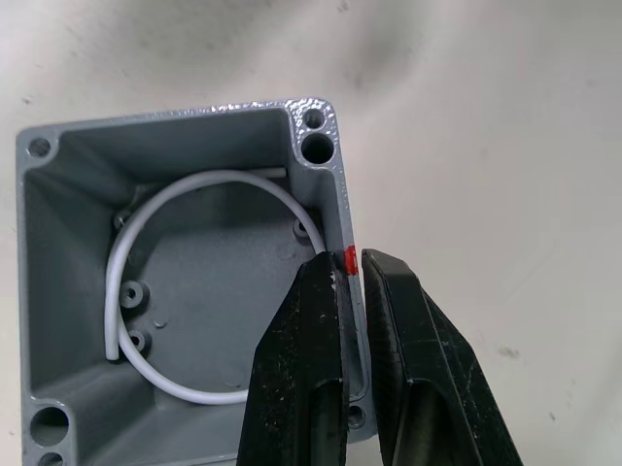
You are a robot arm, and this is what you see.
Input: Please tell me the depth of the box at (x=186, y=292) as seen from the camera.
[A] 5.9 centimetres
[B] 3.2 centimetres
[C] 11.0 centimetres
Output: [C]
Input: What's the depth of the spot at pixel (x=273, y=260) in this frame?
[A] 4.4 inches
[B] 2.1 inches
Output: [A]
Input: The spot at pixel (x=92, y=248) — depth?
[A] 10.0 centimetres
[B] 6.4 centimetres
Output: [A]
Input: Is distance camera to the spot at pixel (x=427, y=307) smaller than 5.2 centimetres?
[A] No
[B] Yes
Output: [A]
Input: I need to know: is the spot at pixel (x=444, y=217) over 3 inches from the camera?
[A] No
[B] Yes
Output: [B]
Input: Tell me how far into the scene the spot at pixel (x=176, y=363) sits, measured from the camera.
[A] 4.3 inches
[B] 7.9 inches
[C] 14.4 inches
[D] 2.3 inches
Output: [A]
